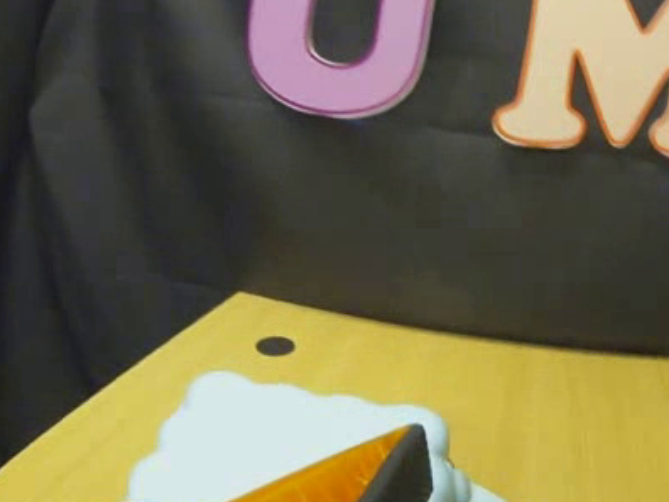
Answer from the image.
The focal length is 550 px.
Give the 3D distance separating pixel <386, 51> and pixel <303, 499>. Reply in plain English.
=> The distance of pixel <386, 51> from pixel <303, 499> is about 24.3 inches.
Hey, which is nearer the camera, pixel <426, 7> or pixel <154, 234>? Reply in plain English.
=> Comparing how far pixel <426, 7> and pixel <154, 234> are from the camera, the nearer is pixel <426, 7>.
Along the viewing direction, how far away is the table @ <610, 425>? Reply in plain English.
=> The distance from the camera to the table @ <610, 425> comes out to 21.6 inches.
